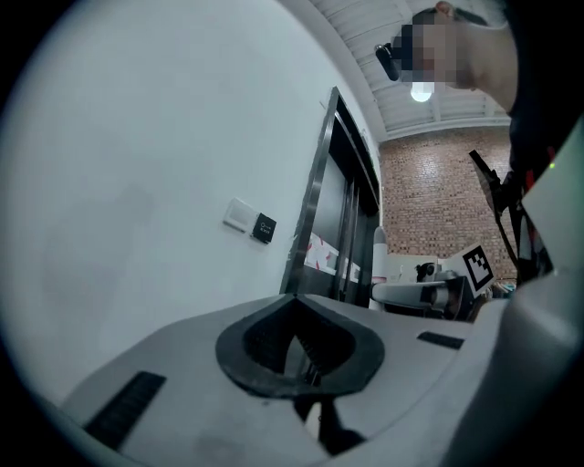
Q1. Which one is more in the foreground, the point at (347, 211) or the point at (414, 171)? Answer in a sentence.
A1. From the camera's viewpoint, the closer of the point at (347, 211) and the point at (414, 171) is the point at (347, 211).

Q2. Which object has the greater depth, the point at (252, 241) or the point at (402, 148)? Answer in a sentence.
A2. For the point at (252, 241) versus the point at (402, 148), the deeper object is the point at (402, 148).

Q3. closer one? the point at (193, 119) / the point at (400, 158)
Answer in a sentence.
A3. Of the point at (193, 119) and the point at (400, 158), the one in front from the camera's view is the point at (193, 119).

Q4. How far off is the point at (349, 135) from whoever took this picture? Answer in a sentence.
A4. From the viewpoint of this photo, the point at (349, 135) is 1.25 metres away.

